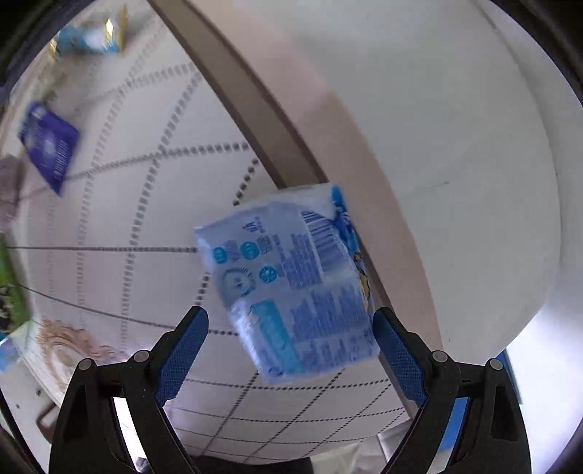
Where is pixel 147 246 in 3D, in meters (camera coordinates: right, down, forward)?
(-0.104, -0.001, 0.142)

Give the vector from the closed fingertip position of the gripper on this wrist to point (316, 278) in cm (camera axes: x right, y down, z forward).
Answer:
(1.1, -2.3, -2.9)

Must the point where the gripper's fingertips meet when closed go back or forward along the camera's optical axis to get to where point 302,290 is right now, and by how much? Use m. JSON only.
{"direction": "back", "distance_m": 0.028}

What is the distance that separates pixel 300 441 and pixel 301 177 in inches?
11.41

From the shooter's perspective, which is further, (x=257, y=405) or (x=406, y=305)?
(x=257, y=405)

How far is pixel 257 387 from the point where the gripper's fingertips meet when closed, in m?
0.105

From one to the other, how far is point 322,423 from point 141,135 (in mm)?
315

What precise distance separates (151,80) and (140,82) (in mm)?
11

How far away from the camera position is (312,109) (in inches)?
4.68

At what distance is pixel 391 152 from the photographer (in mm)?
126

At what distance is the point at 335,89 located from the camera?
4.53 inches

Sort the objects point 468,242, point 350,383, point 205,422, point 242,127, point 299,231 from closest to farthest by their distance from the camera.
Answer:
point 299,231
point 242,127
point 468,242
point 350,383
point 205,422

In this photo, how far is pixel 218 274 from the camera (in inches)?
4.00

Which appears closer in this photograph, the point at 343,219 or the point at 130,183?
the point at 343,219

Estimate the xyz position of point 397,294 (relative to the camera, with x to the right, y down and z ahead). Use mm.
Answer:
(78, 34, 147)

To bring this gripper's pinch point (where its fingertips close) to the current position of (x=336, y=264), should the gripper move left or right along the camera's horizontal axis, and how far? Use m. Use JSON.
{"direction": "right", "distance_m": 0.020}

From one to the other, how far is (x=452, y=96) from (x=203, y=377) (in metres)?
0.323

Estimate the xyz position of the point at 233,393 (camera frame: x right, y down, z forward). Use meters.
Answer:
(-0.054, 0.140, 0.178)

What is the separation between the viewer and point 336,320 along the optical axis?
0.335 ft

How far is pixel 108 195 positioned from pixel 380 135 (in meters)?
0.204

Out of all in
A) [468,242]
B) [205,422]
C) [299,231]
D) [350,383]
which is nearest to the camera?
[299,231]

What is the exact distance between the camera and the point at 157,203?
134 mm

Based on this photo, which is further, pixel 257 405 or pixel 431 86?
pixel 257 405

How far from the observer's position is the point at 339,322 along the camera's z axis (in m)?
0.102

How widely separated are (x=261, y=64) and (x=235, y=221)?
0.108 metres

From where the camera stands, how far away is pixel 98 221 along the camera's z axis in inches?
5.37

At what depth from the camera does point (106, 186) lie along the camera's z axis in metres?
0.129
